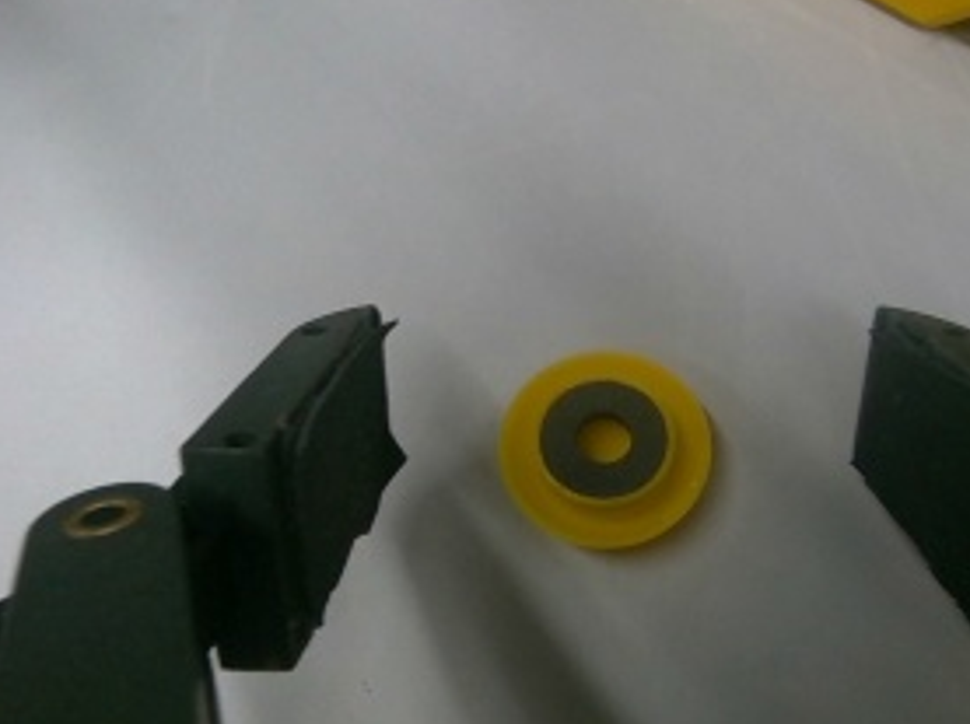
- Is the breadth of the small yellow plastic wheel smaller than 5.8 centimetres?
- Yes.
